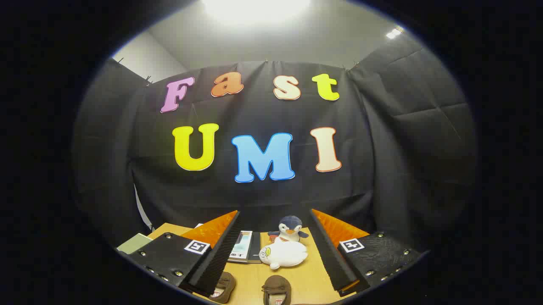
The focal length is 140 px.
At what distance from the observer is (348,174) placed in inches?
28.87

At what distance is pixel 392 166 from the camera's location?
58.3 cm

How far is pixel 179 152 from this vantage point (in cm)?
66.5

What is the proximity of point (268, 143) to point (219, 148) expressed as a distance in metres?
0.274

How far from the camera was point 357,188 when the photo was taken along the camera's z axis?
0.716m

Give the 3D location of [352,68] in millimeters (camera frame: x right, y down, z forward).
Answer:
(620, -798, 743)

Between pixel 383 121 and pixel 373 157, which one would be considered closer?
pixel 383 121

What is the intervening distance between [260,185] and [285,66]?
35.84 inches

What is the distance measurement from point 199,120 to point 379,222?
1348mm

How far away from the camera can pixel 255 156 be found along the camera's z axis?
0.718 m

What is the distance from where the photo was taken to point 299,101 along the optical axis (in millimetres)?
753

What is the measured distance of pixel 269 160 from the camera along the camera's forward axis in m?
0.724

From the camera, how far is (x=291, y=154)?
2.410 ft

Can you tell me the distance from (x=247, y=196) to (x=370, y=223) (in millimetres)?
882

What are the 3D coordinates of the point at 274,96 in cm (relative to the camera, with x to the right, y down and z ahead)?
(-0.5, -39.3, 74.0)

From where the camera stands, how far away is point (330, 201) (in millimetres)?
713

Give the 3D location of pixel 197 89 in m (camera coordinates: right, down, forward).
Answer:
(-0.510, -0.490, 0.685)

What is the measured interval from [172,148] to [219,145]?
0.321 metres

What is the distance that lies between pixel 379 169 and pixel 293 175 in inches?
21.89
